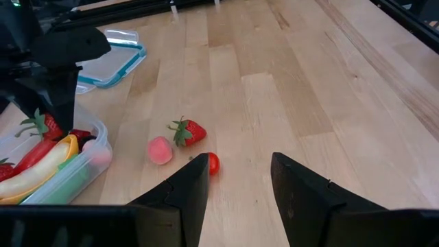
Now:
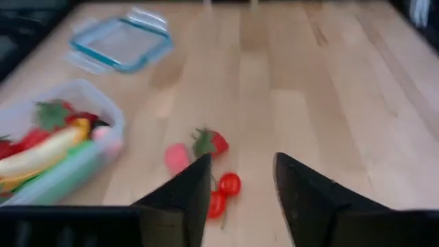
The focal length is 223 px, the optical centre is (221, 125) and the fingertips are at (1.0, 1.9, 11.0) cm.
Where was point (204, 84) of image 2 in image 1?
[179, 82]
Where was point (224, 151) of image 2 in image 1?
[203, 138]
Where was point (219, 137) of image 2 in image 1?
[193, 123]
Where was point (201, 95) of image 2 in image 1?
[176, 92]
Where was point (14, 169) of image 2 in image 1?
[13, 188]
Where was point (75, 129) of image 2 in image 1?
[65, 145]
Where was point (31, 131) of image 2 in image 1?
[29, 153]
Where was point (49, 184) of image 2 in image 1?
[41, 199]
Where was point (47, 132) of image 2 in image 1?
[42, 151]
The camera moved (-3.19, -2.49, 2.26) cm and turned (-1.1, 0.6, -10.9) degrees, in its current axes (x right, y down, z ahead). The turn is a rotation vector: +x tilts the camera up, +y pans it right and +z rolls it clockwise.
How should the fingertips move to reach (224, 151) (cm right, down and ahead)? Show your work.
Same point in image 1: (203, 138)
Lens distortion: small
Without the rotation = (203, 138) rotated by (1.1, -0.6, 10.9) degrees = (199, 130)
Shift in x = 199 − 224 = -25 px
Pixels from centre = 199 − 221 = -22 px
Depth = (focal length × move right − pixels from centre × move ahead) / shift = (223 × (-3.19) − (-22) × 2.26) / (-25) = (-711.37 − (-49.72)) / (-25) = -661.65 / (-25) = 26.5 cm
Right of the camera = (x − centre x) × depth / focal length = (224 − 221) × 26.5 / 223 = 0.4 cm
Down from the camera = (y − centre y) × depth / focal length = (151 − 125) × 26.5 / 223 = 3.1 cm
Offset = (right, down, depth) − fingertips = (0.4, 3.1, 26.5) − (1.0, 1.9, 11.0) = (-0.6, 1.2, 15.5) cm
Between the fingers? no
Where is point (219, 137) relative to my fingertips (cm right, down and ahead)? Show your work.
Same point in image 1: (193, 123)
Lens distortion: small
Without the rotation = (193, 123) rotated by (1.1, -0.6, 10.9) degrees = (192, 113)
Shift in x = 192 − 219 = -27 px
Pixels from centre = 192 − 221 = -29 px
Depth = (focal length × move right − pixels from centre × move ahead) / shift = (223 × (-3.19) − (-29) × 2.26) / (-27) = (-711.37 − (-65.54)) / (-27) = -645.83 / (-27) = 23.9 cm
Right of the camera = (x − centre x) × depth / focal length = (219 − 221) × 23.9 / 223 = -0.2 cm
Down from the camera = (y − centre y) × depth / focal length = (137 − 125) × 23.9 / 223 = 1.3 cm
Offset = (right, down, depth) − fingertips = (-0.2, 1.3, 23.9) − (1.0, 1.9, 11.0) = (-1.2, -0.6, 12.9) cm
Between the fingers? no
